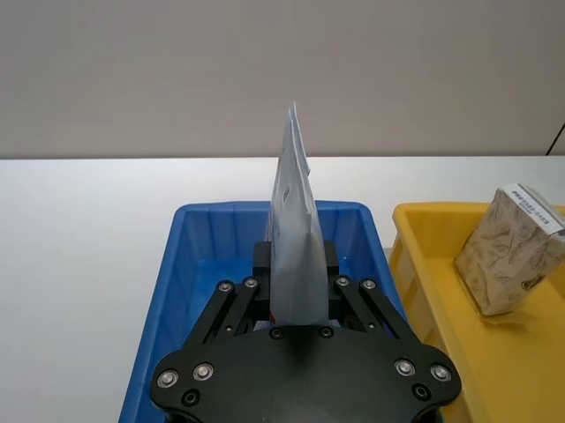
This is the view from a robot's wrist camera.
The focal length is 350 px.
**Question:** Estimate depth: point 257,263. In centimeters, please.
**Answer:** 16.4 centimeters

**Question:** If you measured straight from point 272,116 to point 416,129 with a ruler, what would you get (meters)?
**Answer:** 0.217 meters

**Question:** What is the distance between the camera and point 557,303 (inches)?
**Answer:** 13.9 inches

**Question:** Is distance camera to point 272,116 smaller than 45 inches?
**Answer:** yes

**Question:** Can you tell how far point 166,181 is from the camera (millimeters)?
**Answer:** 486 millimeters

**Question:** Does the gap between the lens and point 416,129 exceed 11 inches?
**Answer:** yes

